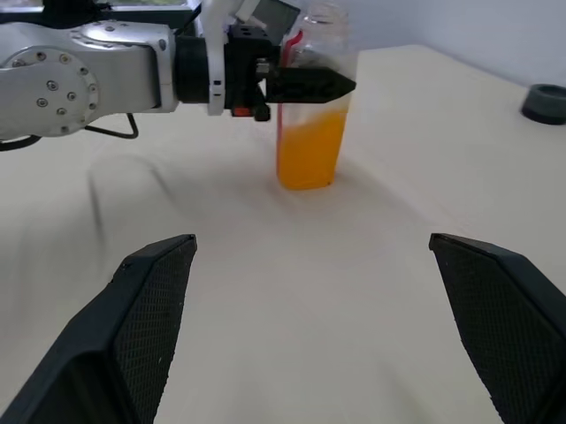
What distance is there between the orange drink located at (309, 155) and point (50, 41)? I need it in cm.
21.0
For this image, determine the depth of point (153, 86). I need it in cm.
25.8
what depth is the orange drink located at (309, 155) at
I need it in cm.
32.6
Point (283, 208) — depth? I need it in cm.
32.5
